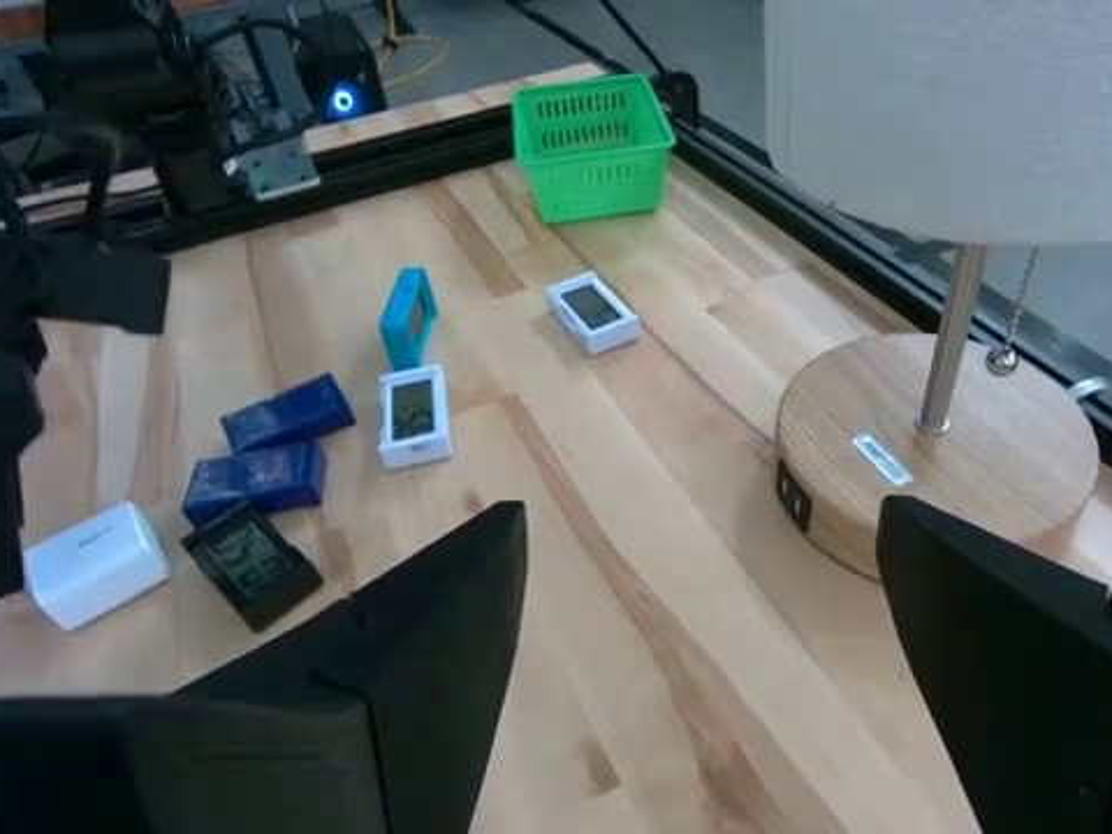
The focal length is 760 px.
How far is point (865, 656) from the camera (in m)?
0.300
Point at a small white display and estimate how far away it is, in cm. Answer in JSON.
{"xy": [594, 313], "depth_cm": 45.8}
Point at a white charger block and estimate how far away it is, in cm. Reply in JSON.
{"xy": [93, 566], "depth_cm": 32.2}
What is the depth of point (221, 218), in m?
0.580
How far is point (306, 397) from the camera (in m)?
0.412
